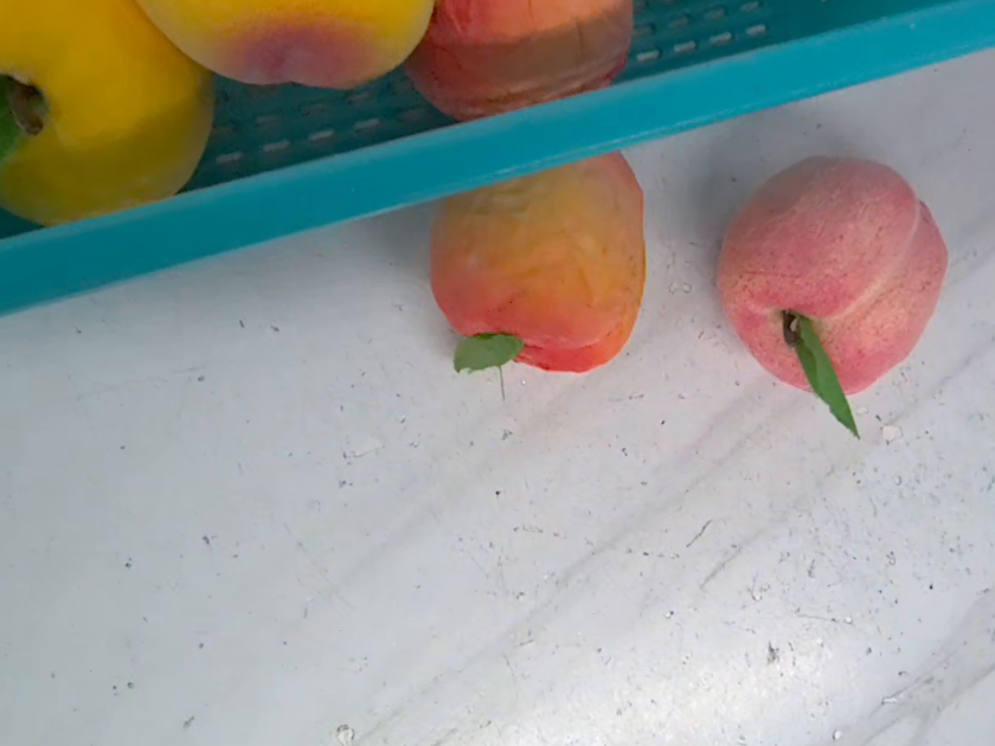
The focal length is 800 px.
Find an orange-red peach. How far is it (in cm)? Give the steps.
Location: (538, 267)
Edge pixels: (438, 303), (645, 250)
Span in pixels = sqrt((645 - 438)^2 + (303 - 250)^2) = 214 px
True span: about 6.4 cm
Distance = focal length * true span / span in pixels = 800 * 6.4 / 214 = 23.9 cm
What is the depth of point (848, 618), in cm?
31.8
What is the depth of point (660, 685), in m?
0.300
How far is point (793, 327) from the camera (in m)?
0.257
